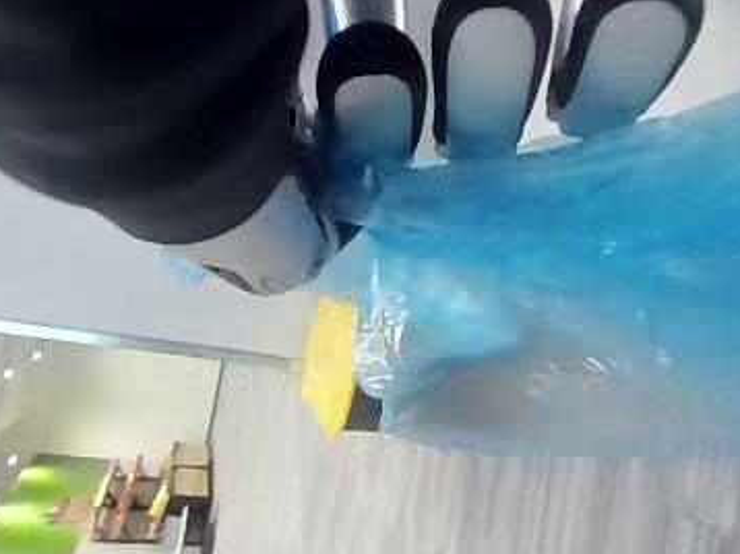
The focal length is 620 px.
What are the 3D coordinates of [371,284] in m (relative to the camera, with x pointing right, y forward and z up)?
(0.000, 0.123, -0.001)

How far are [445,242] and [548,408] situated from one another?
0.116 ft

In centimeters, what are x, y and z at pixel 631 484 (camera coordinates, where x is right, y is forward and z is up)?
(42.5, 103.3, -33.6)

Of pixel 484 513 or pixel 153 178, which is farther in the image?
pixel 484 513

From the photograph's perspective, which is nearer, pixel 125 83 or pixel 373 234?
pixel 125 83

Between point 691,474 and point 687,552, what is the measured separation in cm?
10.7

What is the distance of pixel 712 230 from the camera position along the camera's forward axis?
0.248 ft

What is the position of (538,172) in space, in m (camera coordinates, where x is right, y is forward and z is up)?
(0.027, 0.099, 0.017)

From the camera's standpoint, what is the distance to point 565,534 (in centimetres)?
117.8

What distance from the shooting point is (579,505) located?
115.2 centimetres

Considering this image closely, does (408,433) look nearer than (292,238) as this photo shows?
No

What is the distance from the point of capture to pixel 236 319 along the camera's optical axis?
158.6 cm

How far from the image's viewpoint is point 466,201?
0.100 metres

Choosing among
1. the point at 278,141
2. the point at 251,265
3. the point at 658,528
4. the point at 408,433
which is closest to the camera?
the point at 278,141

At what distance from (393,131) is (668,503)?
102.9cm

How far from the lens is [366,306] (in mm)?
128

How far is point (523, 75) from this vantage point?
0.288 ft

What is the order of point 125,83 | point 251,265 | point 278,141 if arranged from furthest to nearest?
point 251,265, point 278,141, point 125,83

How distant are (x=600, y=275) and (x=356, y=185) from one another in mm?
40

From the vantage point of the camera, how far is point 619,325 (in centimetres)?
8.8

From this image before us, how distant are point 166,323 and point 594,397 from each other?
153.0 centimetres

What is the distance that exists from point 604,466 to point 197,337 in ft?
3.183

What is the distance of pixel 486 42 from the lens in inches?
3.27
